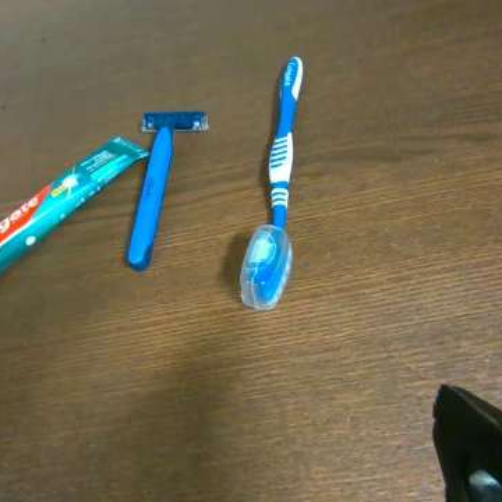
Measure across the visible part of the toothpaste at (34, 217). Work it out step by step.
True span ≈ 2.3 cm
Edges: (22, 203), (47, 234)
Apparent span = sqrt((47 - 22)^2 + (234 - 203)^2) = 40 px
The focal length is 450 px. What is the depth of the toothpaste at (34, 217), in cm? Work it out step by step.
Distance from the camera = focal length * true span / apparent span = 450 * 2.3 / 40 = 25.9 cm
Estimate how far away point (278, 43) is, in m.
0.330
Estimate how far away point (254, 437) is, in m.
0.186
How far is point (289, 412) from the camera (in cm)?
18.9
